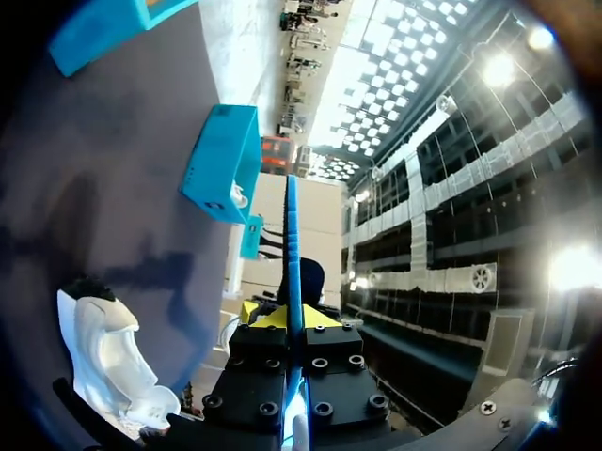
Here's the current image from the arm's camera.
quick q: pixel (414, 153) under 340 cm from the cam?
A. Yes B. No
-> B. No
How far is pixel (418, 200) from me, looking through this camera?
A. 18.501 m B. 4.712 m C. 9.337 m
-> B. 4.712 m
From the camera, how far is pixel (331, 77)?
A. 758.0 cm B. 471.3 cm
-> B. 471.3 cm
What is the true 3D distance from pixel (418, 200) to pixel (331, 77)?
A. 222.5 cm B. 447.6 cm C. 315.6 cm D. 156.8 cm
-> B. 447.6 cm
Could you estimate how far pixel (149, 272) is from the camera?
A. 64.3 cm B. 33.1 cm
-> B. 33.1 cm
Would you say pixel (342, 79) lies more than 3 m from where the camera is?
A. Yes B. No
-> A. Yes
